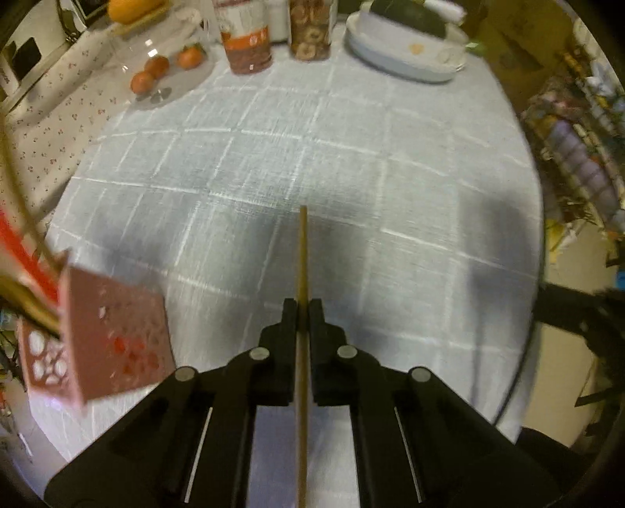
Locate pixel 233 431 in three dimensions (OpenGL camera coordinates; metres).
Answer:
(-0.017, -0.045, -0.044)

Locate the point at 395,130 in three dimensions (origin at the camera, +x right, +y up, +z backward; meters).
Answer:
(0.091, 0.113, -0.201)

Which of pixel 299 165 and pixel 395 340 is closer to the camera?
pixel 395 340

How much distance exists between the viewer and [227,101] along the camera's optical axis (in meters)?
0.22

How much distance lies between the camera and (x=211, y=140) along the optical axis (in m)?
0.20

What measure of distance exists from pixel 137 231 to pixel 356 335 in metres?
0.20

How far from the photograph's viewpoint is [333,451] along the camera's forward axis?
124 millimetres

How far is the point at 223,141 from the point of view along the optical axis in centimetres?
20.3

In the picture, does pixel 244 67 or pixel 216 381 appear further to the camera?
pixel 244 67

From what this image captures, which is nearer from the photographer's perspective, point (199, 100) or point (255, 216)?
point (255, 216)

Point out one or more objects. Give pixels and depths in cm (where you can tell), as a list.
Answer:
- grey checked tablecloth [351, 164]: 19.0 cm
- pink cut-out utensil holder [113, 340]: 9.2 cm
- wooden chopstick [301, 250]

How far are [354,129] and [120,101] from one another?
0.37 meters

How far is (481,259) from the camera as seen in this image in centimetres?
16.1

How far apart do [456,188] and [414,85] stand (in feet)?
0.51

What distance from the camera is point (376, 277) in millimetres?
162

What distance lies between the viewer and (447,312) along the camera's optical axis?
0.15 meters

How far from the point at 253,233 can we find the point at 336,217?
0.205ft

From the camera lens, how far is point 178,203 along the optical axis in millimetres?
185
